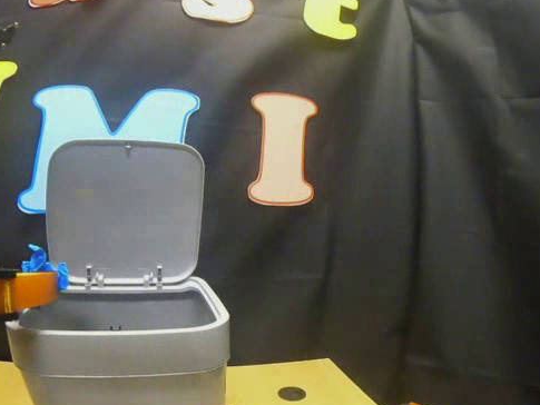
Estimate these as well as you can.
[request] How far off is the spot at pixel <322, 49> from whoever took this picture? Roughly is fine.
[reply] The camera is 87 centimeters from the spot at pixel <322, 49>.
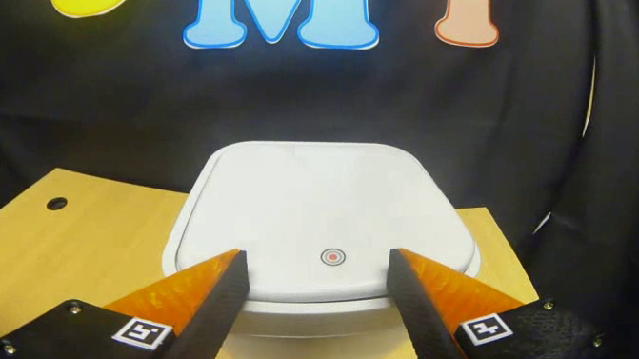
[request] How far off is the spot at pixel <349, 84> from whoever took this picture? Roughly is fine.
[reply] The camera is 52 centimeters from the spot at pixel <349, 84>.
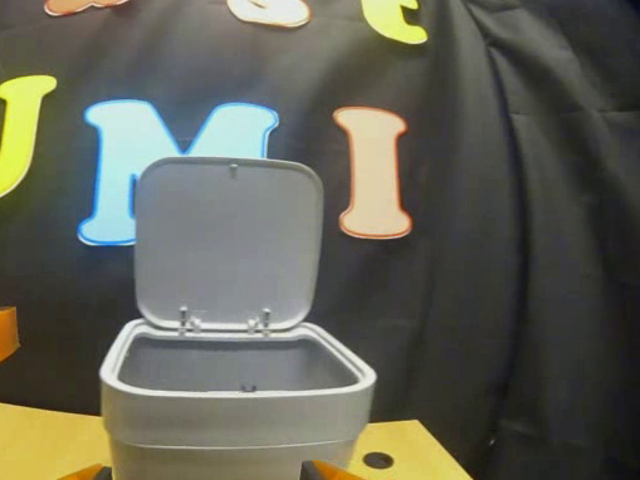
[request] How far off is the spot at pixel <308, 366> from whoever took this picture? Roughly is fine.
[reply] The camera is 42 centimeters from the spot at pixel <308, 366>.
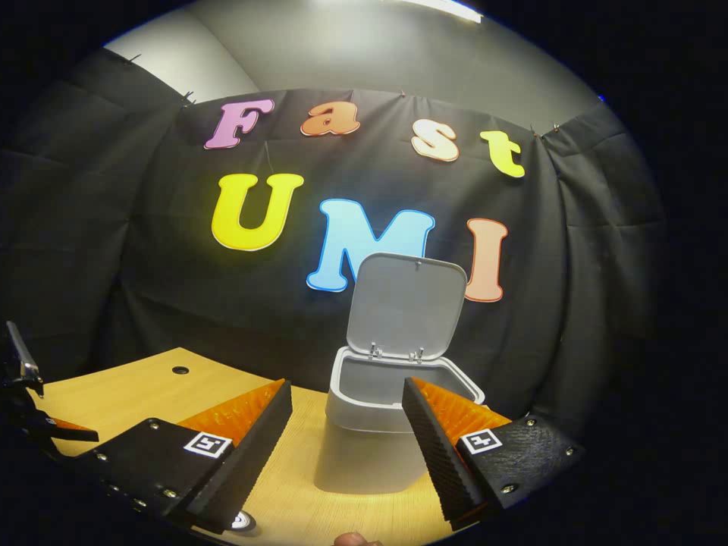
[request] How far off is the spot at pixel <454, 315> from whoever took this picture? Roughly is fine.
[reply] The camera is 41 centimeters from the spot at pixel <454, 315>.
